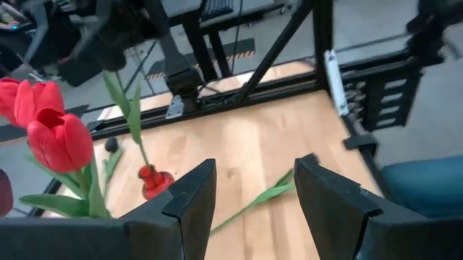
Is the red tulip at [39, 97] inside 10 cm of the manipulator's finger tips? no
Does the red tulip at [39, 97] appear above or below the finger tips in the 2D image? above
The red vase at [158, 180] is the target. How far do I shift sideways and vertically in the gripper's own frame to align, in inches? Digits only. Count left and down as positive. (5.4, 6.1)
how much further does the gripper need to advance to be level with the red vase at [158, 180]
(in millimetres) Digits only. 247
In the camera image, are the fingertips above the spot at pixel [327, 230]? yes
